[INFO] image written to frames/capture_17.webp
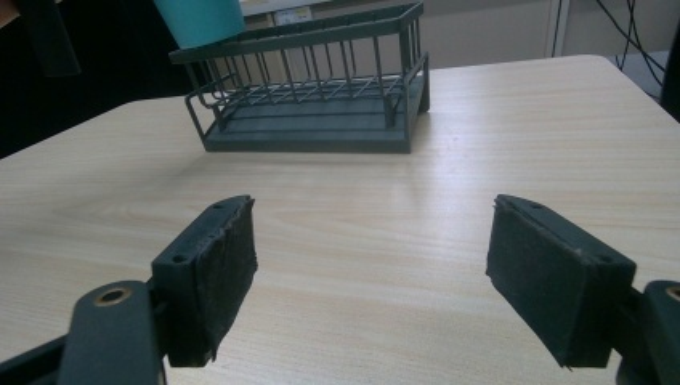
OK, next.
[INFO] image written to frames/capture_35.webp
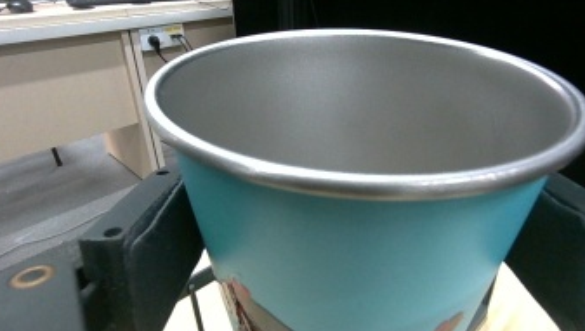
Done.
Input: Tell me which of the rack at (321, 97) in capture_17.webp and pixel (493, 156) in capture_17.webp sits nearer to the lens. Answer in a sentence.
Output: In the comparison between the rack at (321, 97) in capture_17.webp and pixel (493, 156) in capture_17.webp, the closer to the camera is pixel (493, 156) in capture_17.webp.
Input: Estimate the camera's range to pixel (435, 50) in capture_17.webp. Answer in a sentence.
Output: The distance from the camera to pixel (435, 50) in capture_17.webp comes out to 60.4 in.
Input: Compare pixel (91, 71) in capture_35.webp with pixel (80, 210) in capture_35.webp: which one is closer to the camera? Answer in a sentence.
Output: Looking at pixel (91, 71) in capture_35.webp and pixel (80, 210) in capture_35.webp, the camera sits closer to pixel (91, 71) in capture_35.webp.
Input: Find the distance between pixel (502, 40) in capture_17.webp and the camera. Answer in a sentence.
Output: Relative to the camera, pixel (502, 40) in capture_17.webp sits at a depth of 56.5 in.
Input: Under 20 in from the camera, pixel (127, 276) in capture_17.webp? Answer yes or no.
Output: yes
